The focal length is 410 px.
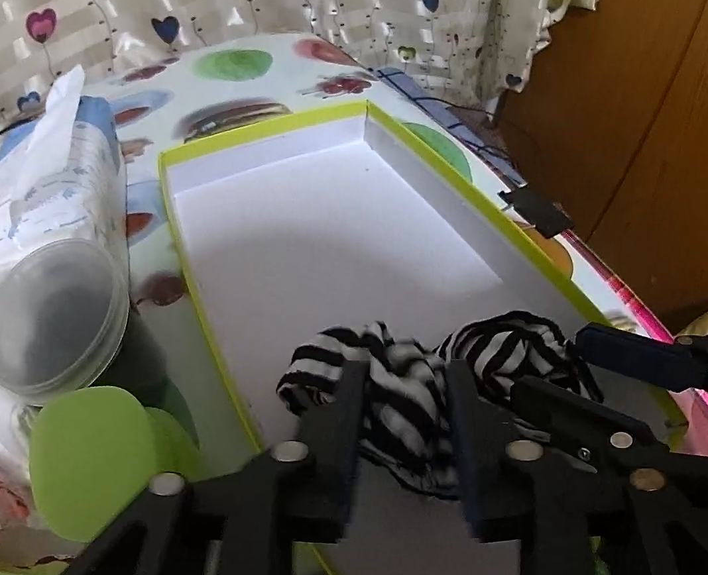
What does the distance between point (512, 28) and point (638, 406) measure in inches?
33.32

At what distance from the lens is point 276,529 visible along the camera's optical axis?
6.0cm

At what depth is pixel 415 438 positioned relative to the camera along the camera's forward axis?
0.357 ft

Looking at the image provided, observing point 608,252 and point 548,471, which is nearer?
point 548,471

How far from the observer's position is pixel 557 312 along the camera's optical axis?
18.5 centimetres

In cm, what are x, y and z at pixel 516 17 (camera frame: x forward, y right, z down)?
(67.2, 32.7, -57.0)

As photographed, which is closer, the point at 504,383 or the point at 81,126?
the point at 504,383

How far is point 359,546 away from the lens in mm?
133

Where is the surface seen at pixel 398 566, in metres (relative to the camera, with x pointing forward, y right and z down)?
(0.128, 0.013, 0.105)

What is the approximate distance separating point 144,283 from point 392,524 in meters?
0.171

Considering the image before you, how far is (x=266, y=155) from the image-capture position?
0.259m

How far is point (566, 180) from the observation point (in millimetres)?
890

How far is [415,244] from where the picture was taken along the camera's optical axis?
23.0 centimetres

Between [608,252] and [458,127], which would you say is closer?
[458,127]

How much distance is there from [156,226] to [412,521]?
214 millimetres

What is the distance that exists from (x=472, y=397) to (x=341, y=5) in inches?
27.59

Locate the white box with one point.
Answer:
(336,214)

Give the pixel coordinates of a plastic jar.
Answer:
(52, 320)

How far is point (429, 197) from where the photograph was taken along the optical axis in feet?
0.813
